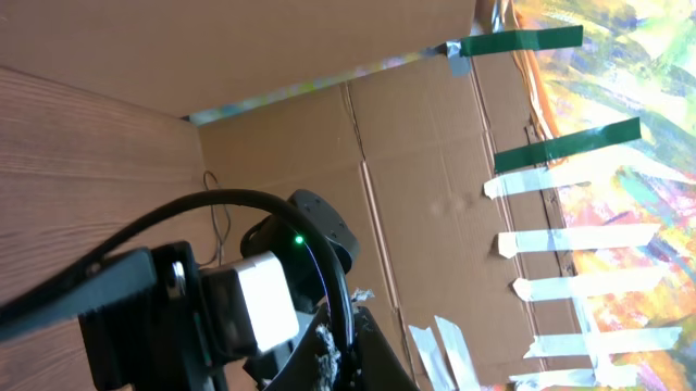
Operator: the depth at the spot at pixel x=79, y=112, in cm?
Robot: 64.8 centimeters
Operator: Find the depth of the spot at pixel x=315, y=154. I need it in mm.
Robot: 930 millimeters
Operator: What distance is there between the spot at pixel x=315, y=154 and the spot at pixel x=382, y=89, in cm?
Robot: 23.7 centimeters
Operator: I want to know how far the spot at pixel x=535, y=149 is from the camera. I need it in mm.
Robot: 821 millimeters
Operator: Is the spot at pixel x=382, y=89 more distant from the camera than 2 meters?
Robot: no
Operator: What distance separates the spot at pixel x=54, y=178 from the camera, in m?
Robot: 0.575 meters
